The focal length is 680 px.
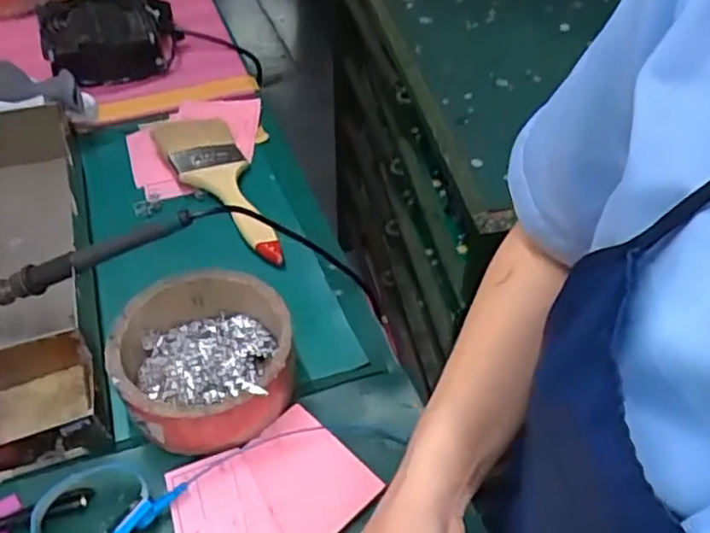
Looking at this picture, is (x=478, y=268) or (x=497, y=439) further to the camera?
(x=478, y=268)

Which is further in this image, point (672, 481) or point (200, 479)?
point (200, 479)

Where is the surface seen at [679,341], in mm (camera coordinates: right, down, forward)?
(95, 22, 199)

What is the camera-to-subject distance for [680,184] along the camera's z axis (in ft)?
0.685

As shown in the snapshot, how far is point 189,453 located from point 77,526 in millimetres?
79

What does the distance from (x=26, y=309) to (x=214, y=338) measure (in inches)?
5.55

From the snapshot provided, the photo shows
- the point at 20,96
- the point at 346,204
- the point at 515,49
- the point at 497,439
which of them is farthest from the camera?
the point at 346,204

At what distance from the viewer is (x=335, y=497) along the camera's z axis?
434mm

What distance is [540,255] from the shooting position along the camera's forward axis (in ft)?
1.230

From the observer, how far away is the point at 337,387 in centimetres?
49.4

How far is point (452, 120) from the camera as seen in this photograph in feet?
2.653

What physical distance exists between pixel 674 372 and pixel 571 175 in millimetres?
131

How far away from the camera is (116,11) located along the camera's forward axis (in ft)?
2.432

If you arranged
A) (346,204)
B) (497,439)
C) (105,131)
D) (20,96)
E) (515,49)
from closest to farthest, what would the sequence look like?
1. (497,439)
2. (20,96)
3. (105,131)
4. (515,49)
5. (346,204)

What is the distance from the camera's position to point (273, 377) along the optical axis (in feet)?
1.449

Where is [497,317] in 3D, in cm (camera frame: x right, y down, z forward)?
(7.7, 2.7, 36.7)

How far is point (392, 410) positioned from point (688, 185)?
0.309m

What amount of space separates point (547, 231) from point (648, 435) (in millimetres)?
164

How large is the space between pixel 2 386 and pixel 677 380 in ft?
1.364

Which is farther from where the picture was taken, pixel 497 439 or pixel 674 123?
pixel 497 439

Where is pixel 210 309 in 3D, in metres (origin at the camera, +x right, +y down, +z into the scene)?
(-0.112, 0.033, 0.523)

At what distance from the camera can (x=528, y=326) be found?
358 millimetres

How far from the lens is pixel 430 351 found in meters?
1.009
